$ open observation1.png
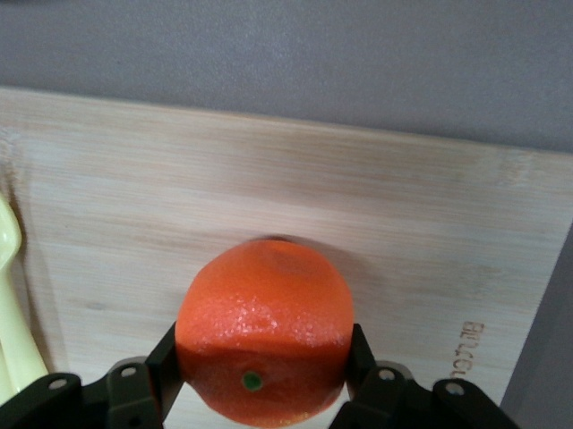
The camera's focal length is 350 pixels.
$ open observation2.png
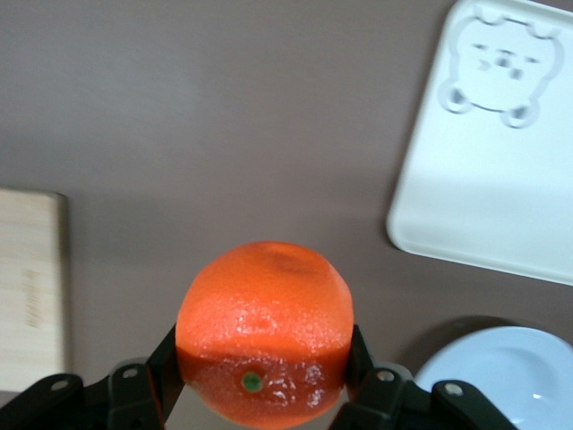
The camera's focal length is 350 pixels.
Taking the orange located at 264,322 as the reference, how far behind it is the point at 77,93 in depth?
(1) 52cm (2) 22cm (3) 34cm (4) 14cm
(2) 22cm

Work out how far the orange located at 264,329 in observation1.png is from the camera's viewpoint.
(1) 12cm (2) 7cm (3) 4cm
(1) 12cm

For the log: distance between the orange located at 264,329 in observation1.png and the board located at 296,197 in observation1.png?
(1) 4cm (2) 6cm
(2) 6cm

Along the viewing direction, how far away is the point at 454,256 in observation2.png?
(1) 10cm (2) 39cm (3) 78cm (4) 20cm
(2) 39cm

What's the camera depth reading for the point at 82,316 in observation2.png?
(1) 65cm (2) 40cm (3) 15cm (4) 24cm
(2) 40cm

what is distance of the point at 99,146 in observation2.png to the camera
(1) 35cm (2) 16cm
(1) 35cm

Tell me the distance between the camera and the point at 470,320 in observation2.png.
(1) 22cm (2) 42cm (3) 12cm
(2) 42cm

